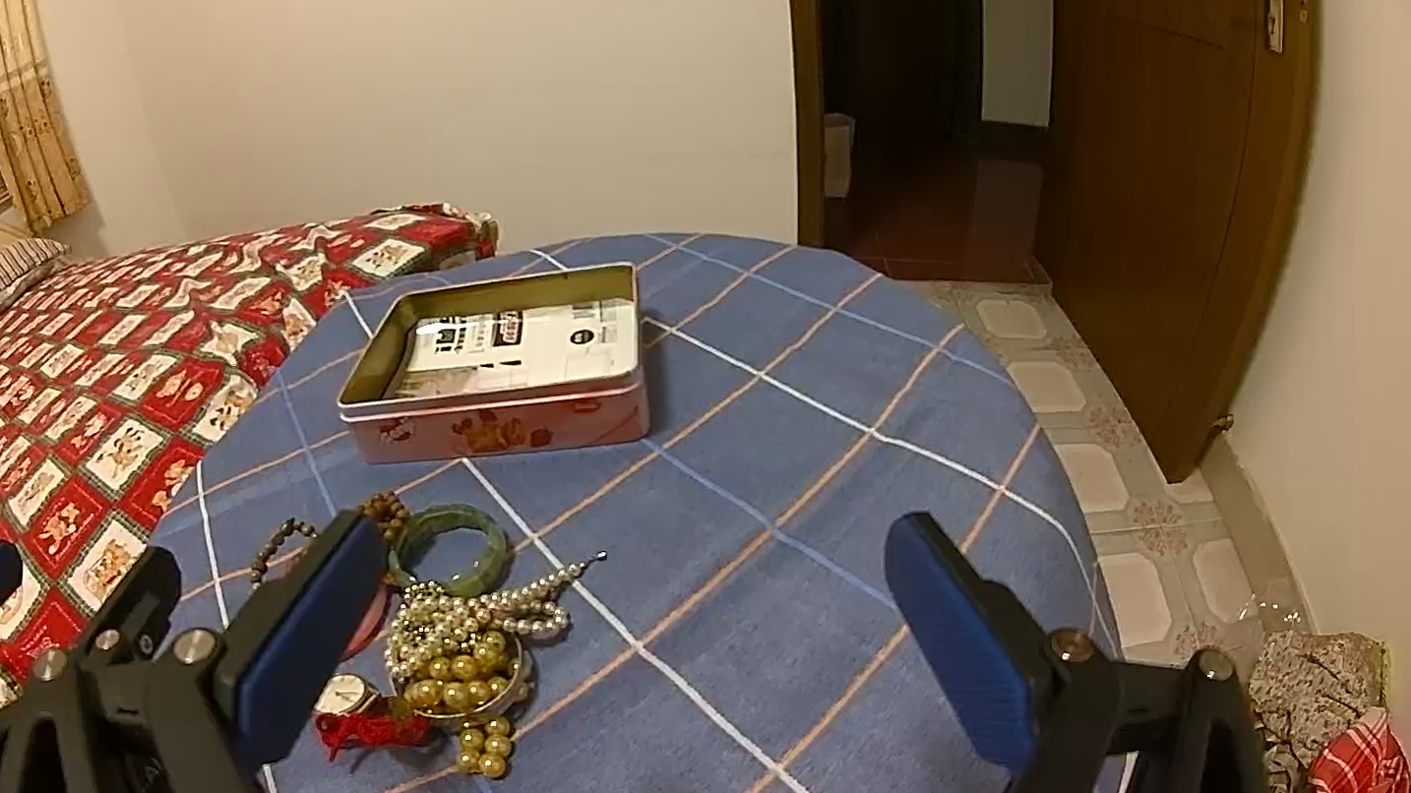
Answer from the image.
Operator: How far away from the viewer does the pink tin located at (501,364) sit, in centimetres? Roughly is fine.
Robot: Looks like 45 cm.
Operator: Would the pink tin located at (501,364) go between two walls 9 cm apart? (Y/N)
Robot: N.
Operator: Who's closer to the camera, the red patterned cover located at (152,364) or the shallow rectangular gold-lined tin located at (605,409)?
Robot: The closer one is the shallow rectangular gold-lined tin.
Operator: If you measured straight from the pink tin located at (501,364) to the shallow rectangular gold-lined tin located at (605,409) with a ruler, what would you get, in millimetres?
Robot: That's roughly 133 mm.
